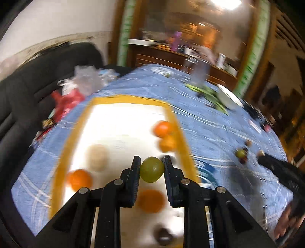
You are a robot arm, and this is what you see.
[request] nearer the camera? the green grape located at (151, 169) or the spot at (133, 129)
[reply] green grape located at (151, 169)
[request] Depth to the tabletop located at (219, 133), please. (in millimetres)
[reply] 294
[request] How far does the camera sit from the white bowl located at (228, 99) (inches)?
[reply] 15.3
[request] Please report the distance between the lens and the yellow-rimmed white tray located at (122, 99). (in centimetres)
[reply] 25.8
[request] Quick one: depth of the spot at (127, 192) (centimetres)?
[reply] 7.0
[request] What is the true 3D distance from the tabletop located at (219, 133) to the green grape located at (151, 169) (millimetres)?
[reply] 271
